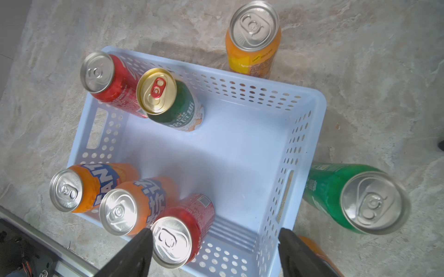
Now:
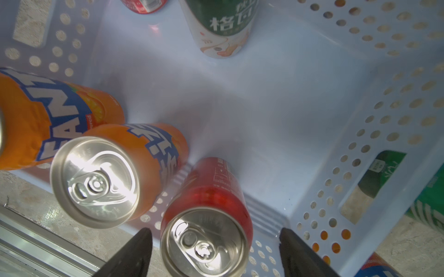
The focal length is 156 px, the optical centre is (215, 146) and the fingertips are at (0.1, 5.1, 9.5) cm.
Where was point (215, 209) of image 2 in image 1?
[173, 217]
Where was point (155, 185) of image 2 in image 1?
[146, 210]
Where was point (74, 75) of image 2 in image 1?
[112, 157]
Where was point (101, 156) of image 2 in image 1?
[121, 197]
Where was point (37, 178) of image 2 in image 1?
[91, 217]
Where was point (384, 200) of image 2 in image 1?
[287, 200]
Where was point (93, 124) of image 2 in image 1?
[119, 183]
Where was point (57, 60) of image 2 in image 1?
[104, 151]
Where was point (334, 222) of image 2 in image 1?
[273, 227]
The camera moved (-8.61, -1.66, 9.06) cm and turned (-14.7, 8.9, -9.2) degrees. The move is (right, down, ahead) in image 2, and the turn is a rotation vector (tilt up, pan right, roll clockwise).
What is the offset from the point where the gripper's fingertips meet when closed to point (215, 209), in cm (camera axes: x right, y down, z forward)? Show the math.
Match in image 1: (173, 217)
Lens distortion: small
With the camera's turn undone = (173, 217) rotated by (14.7, -8.9, 9.2) degrees = (142, 166)
Parallax in x = 142 - 215 = -73 px
Pixels from centre = 142 - 215 = -73 px
Depth = (focal length * move right - pixels from centre * move ahead) / parallax = (156 * (-8.61) - (-73) * 9.06) / (-73) = (-1343.16 - (-661.38)) / (-73) = -681.78 / (-73) = 9.3 cm
Right of the camera: about 0.0 cm
Down from the camera: about 3.5 cm
From the fingertips = (right, down, depth) - fingertips = (0.0, 3.5, 9.3) - (0.1, 5.1, 9.5) = (-0.1, -1.6, -0.2) cm
Is that point where the fingertips would close? maybe
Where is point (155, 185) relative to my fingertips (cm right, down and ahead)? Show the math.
Match in image 1: (146, 210)
Lens distortion: small
With the camera's turn undone = (146, 210) rotated by (14.7, -8.9, 9.2) degrees = (113, 157)
Parallax in x = 113 - 155 = -42 px
Pixels from centre = 113 - 215 = -102 px
Depth = (focal length * move right - pixels from centre * move ahead) / parallax = (156 * (-8.61) - (-102) * 9.06) / (-42) = (-1343.16 - (-924.12)) / (-42) = -419.04 / (-42) = 10.0 cm
Right of the camera: about -3.7 cm
Down from the camera: about 2.3 cm
From the fingertips = (right, down, depth) - fingertips = (-3.7, 2.3, 10.0) - (0.1, 5.1, 9.5) = (-3.8, -2.8, 0.5) cm
Is that point where the fingertips would close? no
